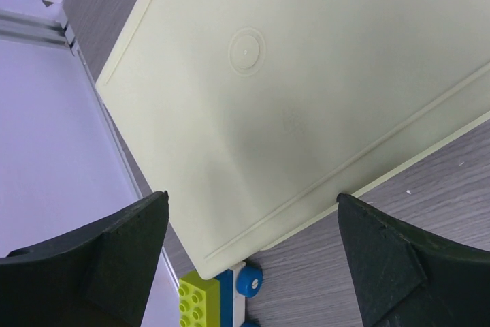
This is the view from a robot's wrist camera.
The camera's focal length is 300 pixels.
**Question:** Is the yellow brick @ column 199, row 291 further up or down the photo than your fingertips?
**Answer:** down

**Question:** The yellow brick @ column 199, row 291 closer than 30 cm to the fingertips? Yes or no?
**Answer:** yes

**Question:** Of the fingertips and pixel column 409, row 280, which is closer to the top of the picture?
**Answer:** the fingertips

